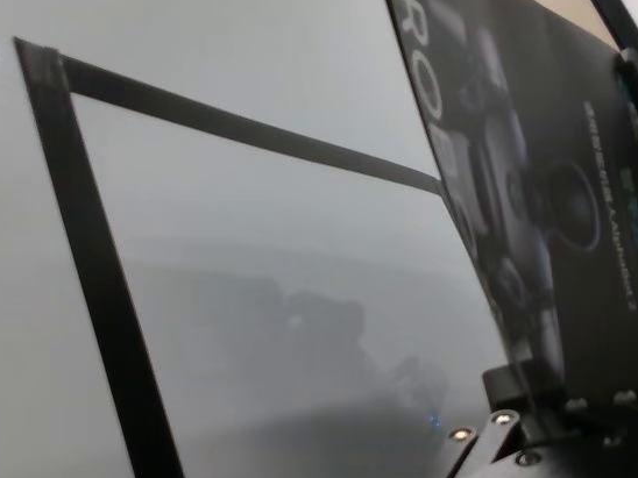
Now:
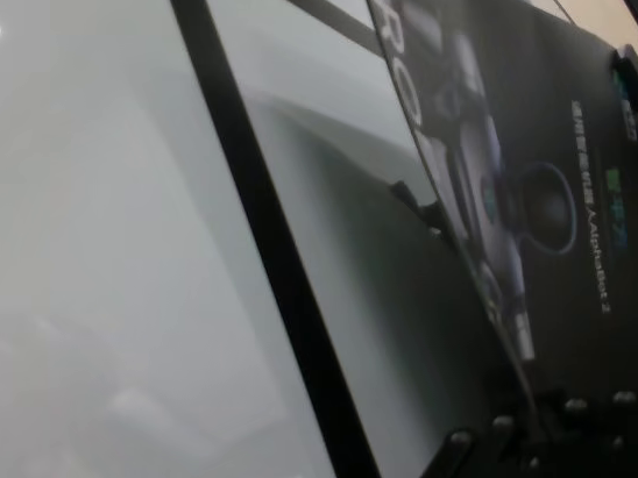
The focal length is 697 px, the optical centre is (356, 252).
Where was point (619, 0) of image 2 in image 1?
[587, 1]
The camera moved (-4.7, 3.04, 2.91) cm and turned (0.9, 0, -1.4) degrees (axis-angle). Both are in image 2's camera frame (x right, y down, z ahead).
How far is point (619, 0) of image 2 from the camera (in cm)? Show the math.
In image 1: (587, 1)
Lens distortion: small
Corrected for the turn = (587, 1) rotated by (-0.9, 0, 1.4) degrees = (592, 19)
Parallax in x = 592 - 619 = -27 px
Pixels from centre = 592 - 356 = 236 px
Depth = (focal length * move right - pixels from centre * move ahead) / parallax = (697 * (-4.7) - 236 * 2.91) / (-27) = (-3275.9 - 686.76) / (-27) = -3962.66 / (-27) = 146.8 cm
